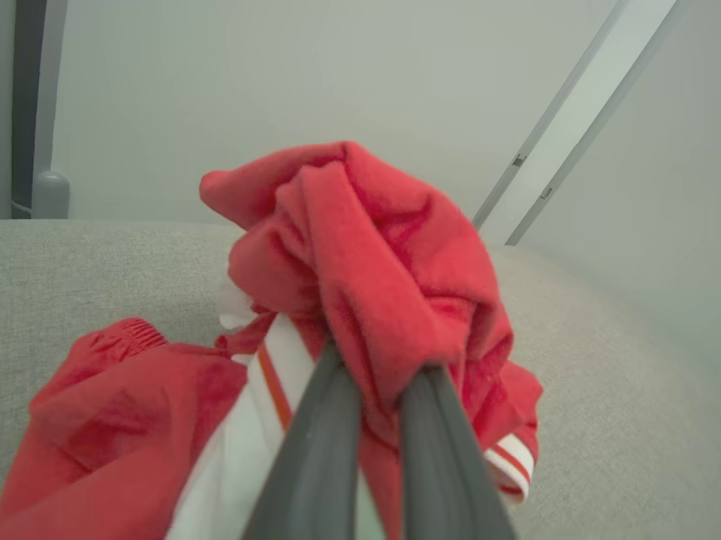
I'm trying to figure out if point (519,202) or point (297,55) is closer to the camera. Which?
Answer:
Point (297,55) is the nearer one.
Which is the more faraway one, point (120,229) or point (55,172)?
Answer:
The more distant is point (55,172).
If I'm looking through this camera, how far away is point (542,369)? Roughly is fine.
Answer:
Point (542,369) sits about 349 millimetres away.
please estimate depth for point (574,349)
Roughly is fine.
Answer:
416 millimetres or so.
